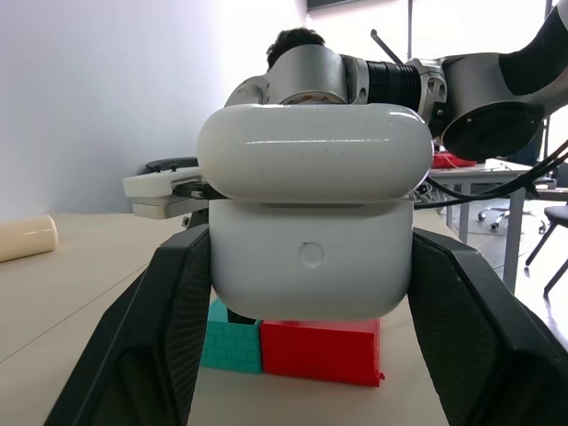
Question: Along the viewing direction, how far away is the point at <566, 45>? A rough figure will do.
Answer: 237 millimeters

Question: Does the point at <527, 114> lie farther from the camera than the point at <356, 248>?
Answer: yes

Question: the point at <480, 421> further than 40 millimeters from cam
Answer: yes

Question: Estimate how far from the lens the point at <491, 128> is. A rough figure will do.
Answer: 276 millimeters

